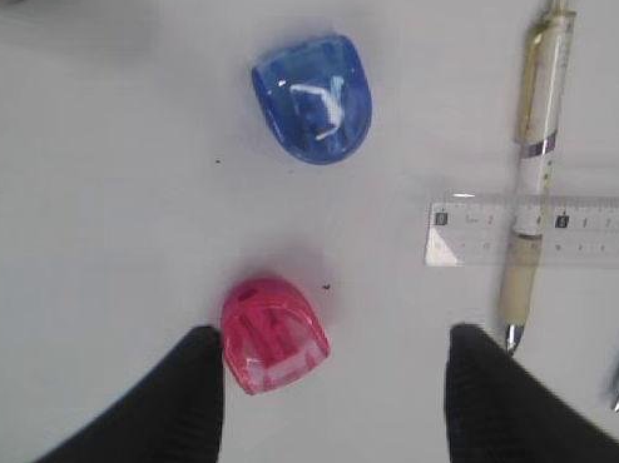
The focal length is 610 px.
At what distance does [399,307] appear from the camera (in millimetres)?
251

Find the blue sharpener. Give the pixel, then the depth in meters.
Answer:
(315,96), 0.200 meters

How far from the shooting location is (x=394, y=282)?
247 millimetres

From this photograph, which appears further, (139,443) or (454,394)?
(454,394)

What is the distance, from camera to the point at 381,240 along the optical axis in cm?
24.0

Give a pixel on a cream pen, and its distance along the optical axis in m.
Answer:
(531, 152), 0.231 m

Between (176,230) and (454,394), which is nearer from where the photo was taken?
(454,394)

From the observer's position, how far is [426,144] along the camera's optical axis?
9.08 inches

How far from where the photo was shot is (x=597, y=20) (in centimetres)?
22.6

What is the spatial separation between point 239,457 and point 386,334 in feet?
0.260

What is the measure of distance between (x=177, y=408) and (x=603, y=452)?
5.6cm

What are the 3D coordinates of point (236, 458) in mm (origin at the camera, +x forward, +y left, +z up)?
(261, 30, -94)

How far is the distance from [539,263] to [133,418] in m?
0.198

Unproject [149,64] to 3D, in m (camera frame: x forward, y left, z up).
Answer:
(0.207, 0.053, 0.056)

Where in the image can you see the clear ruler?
(575, 230)

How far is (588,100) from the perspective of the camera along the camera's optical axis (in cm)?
23.5

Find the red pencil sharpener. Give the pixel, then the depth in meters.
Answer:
(275,335), 0.228 meters

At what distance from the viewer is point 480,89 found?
0.227m

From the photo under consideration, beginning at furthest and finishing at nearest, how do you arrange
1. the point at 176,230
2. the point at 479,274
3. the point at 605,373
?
the point at 605,373 → the point at 479,274 → the point at 176,230

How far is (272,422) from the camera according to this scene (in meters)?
0.259

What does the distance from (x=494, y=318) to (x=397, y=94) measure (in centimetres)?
10.4
